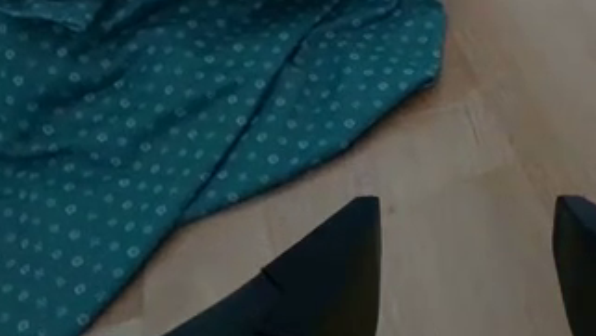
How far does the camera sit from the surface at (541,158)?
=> About 189 mm.
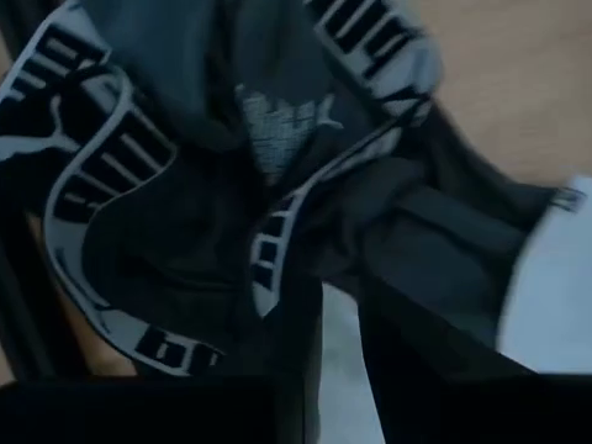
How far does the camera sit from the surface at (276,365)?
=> About 61 mm.
